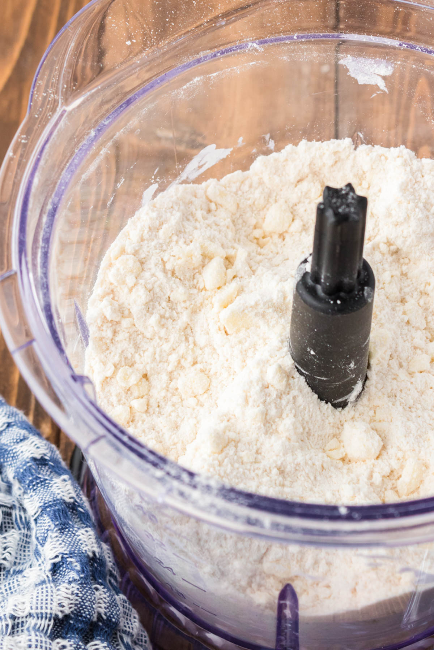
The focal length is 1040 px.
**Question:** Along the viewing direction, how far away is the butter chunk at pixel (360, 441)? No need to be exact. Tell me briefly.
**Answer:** The butter chunk at pixel (360, 441) sits about 13 in away.

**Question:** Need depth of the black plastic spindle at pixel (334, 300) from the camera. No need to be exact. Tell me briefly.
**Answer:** 12 in, roughly.

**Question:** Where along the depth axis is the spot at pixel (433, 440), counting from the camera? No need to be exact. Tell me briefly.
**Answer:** Approximately 13 in.

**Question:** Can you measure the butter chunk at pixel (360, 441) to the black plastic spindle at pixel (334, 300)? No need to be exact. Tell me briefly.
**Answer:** Best guess: 2 in.

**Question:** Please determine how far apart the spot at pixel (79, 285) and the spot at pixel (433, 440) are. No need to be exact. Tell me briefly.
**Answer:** That's roughly 5 in.

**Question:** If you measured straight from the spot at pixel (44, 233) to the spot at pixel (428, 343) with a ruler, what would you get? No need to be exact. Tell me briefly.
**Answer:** Roughly 5 in in a straight line.

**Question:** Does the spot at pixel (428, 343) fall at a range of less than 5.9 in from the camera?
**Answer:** No.

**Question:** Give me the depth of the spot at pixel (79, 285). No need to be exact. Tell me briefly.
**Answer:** Roughly 15 in from the viewpoint.

